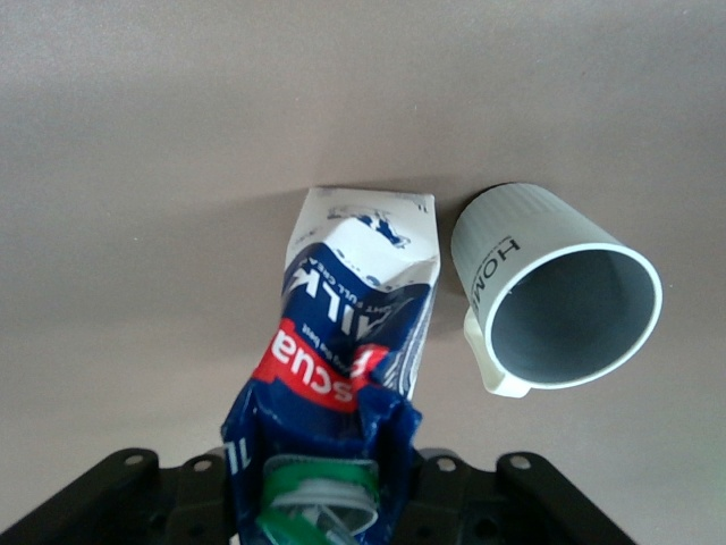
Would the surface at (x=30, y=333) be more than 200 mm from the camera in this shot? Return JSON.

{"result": true}

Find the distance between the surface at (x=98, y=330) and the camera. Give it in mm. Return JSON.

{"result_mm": 311}

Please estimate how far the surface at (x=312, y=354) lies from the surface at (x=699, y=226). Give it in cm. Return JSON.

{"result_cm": 29.0}

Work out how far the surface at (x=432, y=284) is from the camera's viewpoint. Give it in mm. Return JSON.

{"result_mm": 160}

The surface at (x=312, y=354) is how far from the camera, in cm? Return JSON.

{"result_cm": 12.4}

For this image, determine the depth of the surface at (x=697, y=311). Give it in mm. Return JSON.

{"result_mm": 320}

